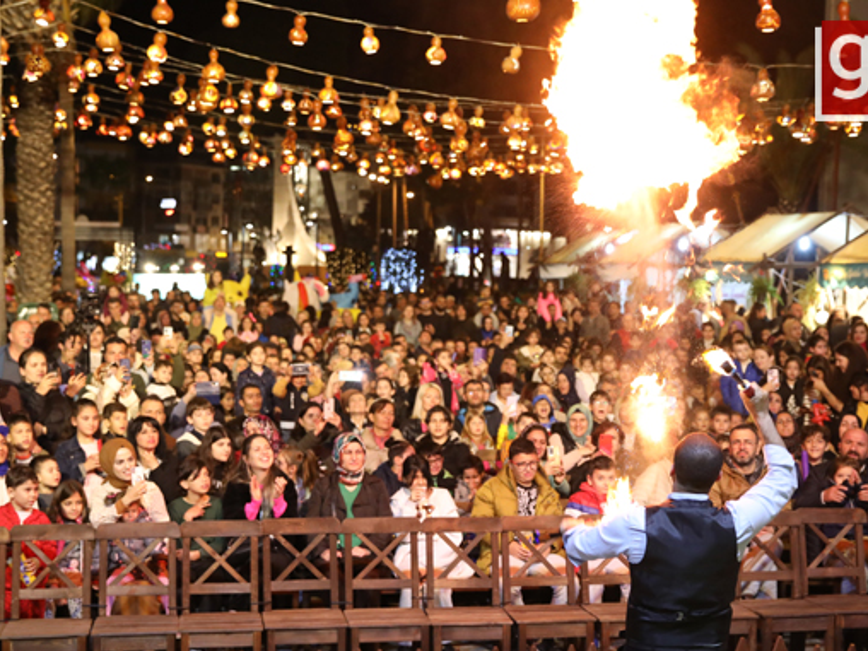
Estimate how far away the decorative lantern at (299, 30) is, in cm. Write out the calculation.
Edge pixels: (298, 13), (298, 46)
True size ≈ 38.6 cm
Apparent size = 46 - 13 = 33 px
Focal length ≈ 1180 px
Depth = focal length · true size / apparent size = 1180 · 38.6 / 33 = 1380.2 cm
